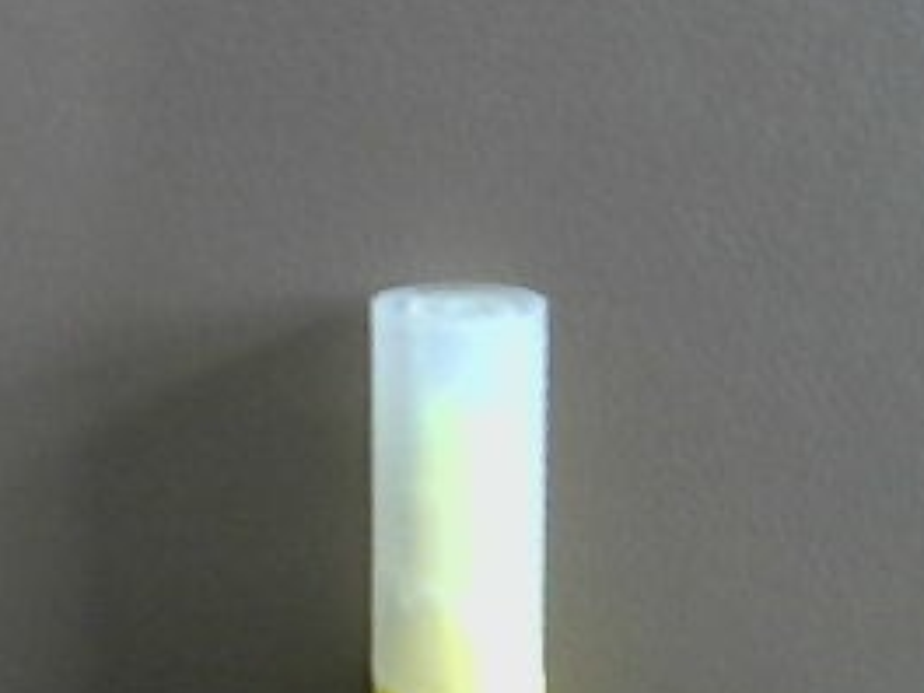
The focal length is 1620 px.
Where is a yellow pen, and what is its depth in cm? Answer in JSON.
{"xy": [453, 344], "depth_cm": 14.2}
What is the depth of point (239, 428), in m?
0.152
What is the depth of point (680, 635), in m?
0.154
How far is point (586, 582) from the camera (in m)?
0.154
